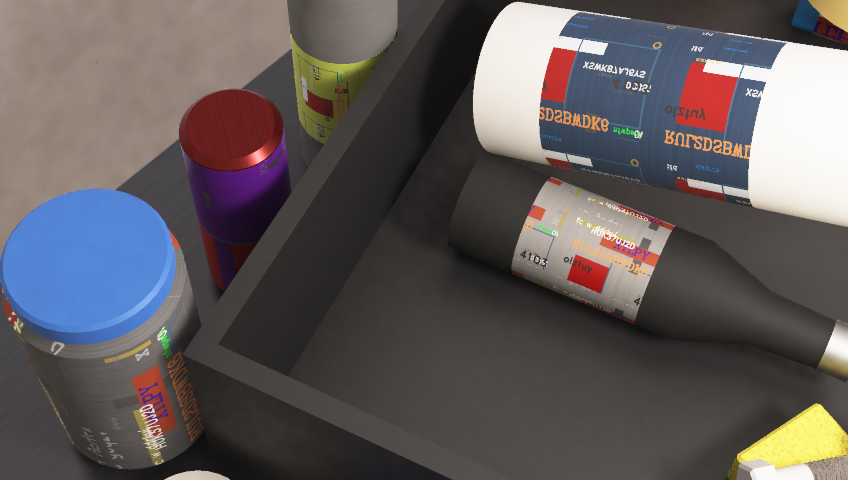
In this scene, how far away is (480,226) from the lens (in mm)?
723

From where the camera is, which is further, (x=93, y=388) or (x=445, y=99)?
(x=445, y=99)

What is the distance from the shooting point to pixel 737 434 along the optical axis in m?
0.71

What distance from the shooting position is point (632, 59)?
671 mm

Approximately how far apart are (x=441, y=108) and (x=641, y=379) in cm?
21.0

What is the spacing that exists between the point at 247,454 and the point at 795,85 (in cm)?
33.2

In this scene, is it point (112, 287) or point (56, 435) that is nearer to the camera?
point (112, 287)

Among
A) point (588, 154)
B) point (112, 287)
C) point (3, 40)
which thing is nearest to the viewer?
point (112, 287)

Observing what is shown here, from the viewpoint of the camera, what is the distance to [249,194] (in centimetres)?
66.2

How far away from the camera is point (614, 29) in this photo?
68.8 cm

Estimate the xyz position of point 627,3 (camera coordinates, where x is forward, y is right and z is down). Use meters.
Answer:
(0.882, 0.139, -0.162)

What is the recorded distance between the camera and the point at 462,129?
2.690 ft

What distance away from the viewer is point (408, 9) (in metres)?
0.88

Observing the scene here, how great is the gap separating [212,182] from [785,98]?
28.8 centimetres

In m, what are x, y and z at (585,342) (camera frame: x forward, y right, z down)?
(0.737, 0.092, 0.058)

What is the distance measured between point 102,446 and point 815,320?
0.38 metres

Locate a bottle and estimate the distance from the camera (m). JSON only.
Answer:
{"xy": [632, 266], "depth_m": 0.700}

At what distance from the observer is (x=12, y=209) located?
1.18 m
